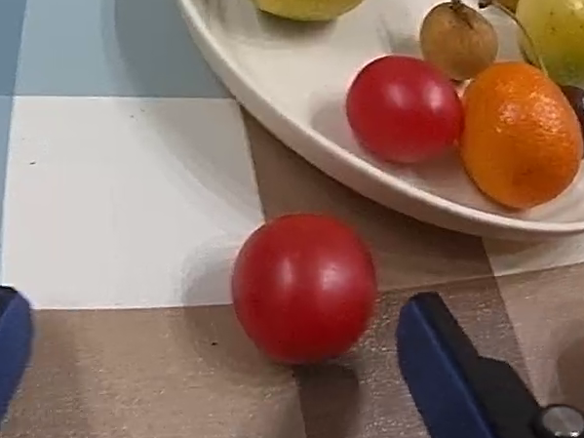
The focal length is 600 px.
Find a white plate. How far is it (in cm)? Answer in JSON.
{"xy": [290, 73], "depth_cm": 18.4}
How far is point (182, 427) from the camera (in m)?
0.115
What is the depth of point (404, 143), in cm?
15.1
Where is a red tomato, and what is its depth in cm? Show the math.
Pixel: (306, 290)
Endpoints: (293, 215), (314, 361)
Span in the image = √((314 − 293)² + (361 − 215)²) = 148 px
Real span ≈ 3.0 cm
Distance from the camera = focal length × real span / span in the image = 600 × 3.0 / 148 = 12.2 cm
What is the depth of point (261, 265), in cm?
11.6
